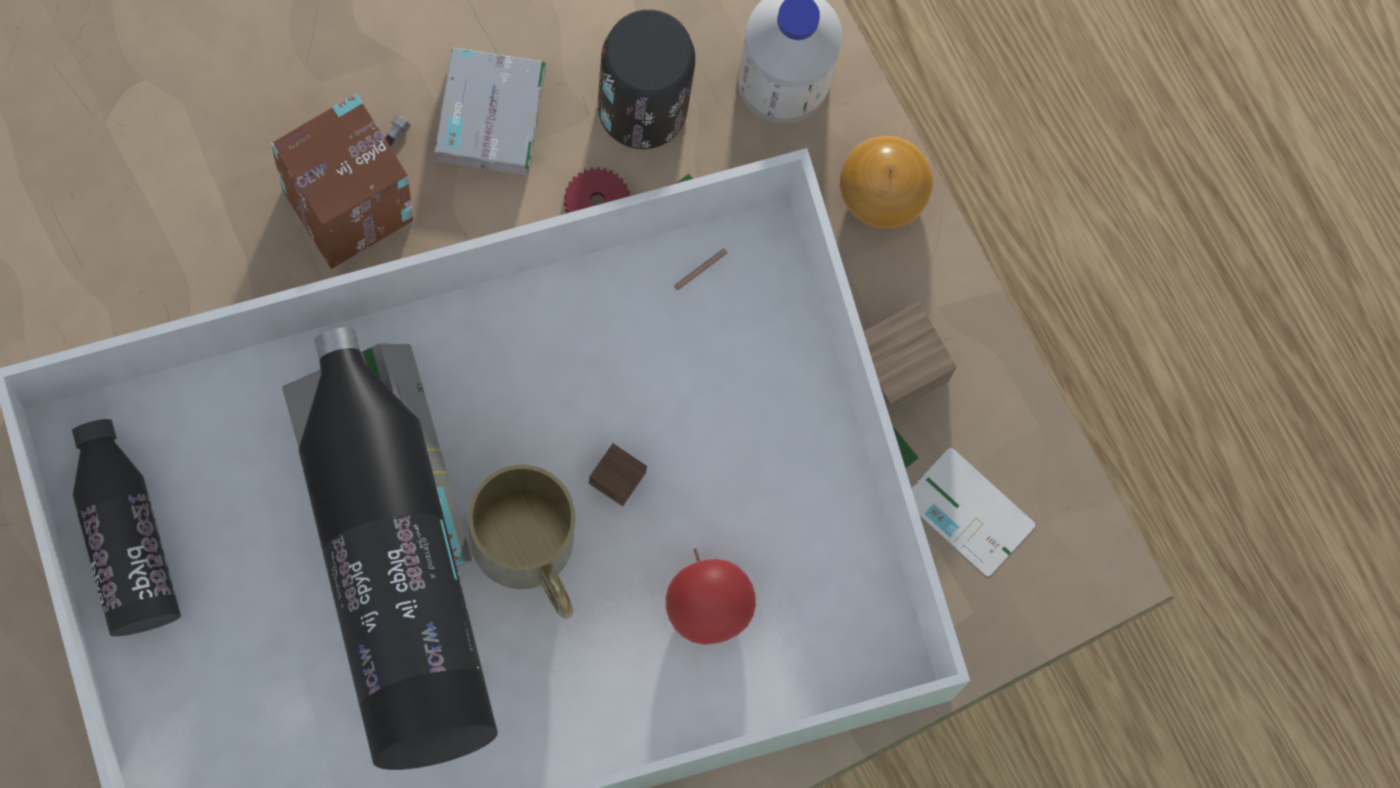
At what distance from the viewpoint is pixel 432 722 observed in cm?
260.8

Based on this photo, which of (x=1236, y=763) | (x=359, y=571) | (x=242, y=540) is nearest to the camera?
(x=359, y=571)

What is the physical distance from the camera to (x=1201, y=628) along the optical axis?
351.8 centimetres

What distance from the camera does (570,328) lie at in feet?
9.40

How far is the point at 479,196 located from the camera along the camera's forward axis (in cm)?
288.4

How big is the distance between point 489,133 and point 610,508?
0.29 meters

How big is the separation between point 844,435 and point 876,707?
9.65 inches

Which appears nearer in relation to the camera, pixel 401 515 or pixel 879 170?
pixel 401 515

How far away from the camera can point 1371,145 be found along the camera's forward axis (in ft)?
11.86

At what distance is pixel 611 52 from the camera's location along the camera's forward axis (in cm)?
275.2

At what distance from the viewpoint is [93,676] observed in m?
2.78

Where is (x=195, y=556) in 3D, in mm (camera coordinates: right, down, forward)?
(-368, 118, 2818)

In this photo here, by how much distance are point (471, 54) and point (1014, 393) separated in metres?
0.48

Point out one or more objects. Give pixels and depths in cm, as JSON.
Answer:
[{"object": "bottle", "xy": [391, 568], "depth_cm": 264.5}, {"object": "box", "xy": [490, 111], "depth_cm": 286.8}]

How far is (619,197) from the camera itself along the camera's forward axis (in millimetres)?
2878

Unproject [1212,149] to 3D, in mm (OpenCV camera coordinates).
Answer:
(478, -228, 3607)

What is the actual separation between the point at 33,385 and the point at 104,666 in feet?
0.69

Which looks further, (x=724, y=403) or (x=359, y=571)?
(x=724, y=403)
